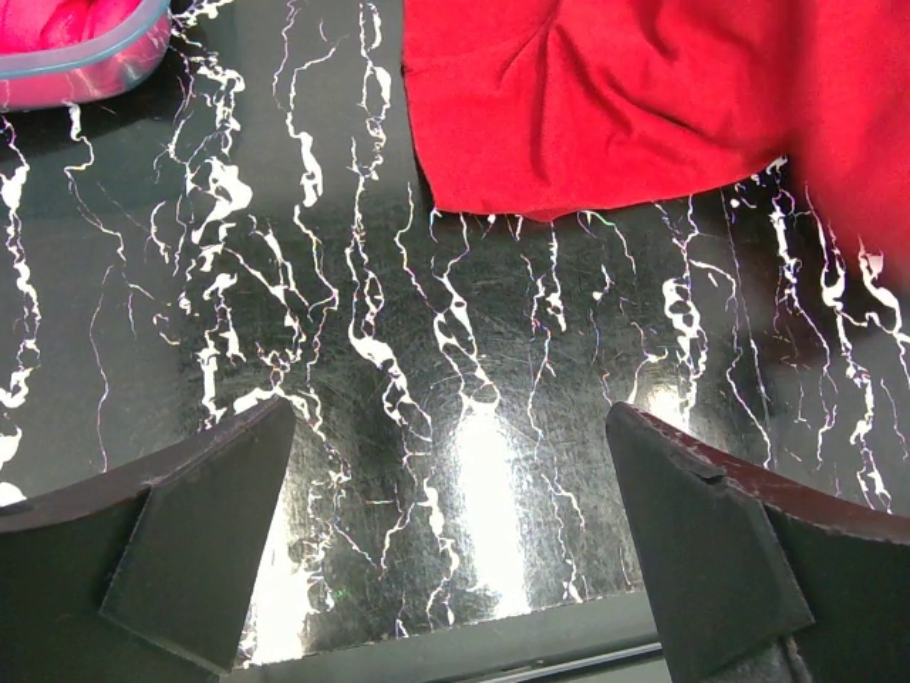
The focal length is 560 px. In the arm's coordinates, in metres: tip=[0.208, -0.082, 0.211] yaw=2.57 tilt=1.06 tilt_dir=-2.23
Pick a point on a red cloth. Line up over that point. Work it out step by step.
Red cloth: pixel (555, 107)
Spot straight below the gripper: (402, 437)
Offset right in the image ≈ 0.097 m
Offset up in the image ≈ 0.225 m
Image right, in the arm's axes = (cos(yaw), sin(yaw)) = (cos(2.57), sin(2.57)) = (-0.841, 0.541)
Image up, in the arm's axes = (-sin(yaw), cos(yaw)) = (-0.541, -0.841)
Move = offset right * image right + offset up * image up = 0.097 * (-0.841, 0.541) + 0.225 * (-0.541, -0.841) = (-0.203, -0.137) m
Goal = tip + move = (0.208, -0.082) + (-0.203, -0.137) = (0.005, -0.219) m
Length of the move = sqrt((-0.203)^2 + (-0.137)^2) = 0.245 m
Lined up to begin with (within 0.02 m)? 0.245 >= 0.02, so no
